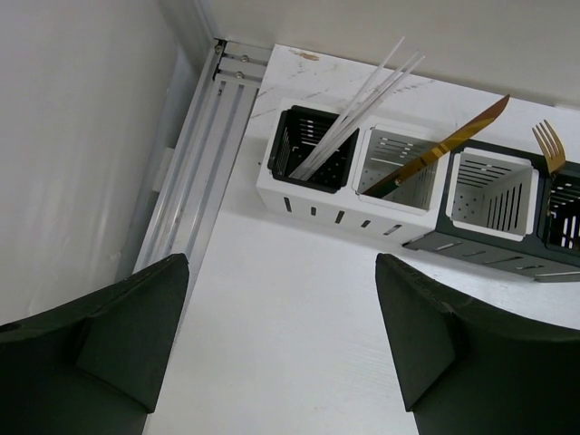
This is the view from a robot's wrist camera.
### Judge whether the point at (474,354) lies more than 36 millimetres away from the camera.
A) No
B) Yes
B

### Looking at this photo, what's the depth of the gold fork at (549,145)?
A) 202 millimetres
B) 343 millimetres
B

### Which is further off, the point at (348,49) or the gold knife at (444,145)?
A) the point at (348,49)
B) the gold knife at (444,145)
A

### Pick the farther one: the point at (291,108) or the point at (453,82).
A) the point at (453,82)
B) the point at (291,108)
A

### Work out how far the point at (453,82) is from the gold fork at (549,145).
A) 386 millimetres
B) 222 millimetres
B

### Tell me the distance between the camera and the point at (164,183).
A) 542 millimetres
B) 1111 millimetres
A

